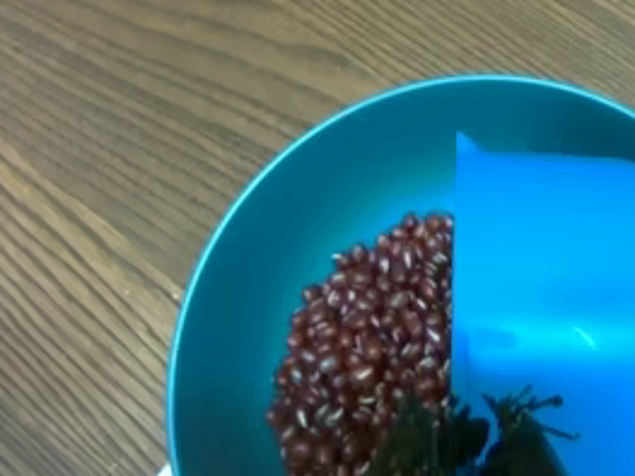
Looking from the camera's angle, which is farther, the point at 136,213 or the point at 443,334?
the point at 136,213

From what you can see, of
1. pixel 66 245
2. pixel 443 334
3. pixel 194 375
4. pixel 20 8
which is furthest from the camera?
pixel 20 8

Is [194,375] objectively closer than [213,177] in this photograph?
Yes

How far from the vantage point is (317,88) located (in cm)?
34.9

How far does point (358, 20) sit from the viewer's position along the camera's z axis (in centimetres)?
35.5

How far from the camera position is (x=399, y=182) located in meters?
0.266

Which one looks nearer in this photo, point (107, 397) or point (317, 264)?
point (317, 264)

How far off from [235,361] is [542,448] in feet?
0.569

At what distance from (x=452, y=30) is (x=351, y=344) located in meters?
0.163

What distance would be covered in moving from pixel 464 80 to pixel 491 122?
23 millimetres

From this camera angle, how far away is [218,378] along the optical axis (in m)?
0.237

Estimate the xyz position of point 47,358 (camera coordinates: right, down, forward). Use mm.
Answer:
(-101, 45, 335)

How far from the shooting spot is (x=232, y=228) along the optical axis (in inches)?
9.02

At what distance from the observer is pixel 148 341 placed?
1.081ft

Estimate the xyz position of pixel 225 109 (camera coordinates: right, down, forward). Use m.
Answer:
(-0.038, -0.056, 0.353)

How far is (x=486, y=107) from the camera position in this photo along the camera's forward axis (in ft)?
0.771

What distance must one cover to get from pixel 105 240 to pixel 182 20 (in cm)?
10.5

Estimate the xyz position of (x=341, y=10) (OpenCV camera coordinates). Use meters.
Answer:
(0.011, -0.104, 0.358)

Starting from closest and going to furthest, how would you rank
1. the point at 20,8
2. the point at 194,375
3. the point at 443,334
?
1. the point at 194,375
2. the point at 443,334
3. the point at 20,8

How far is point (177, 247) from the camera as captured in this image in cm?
33.9

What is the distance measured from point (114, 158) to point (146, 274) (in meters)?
0.054

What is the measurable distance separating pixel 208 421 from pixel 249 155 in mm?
144

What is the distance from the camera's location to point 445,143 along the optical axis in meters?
0.253
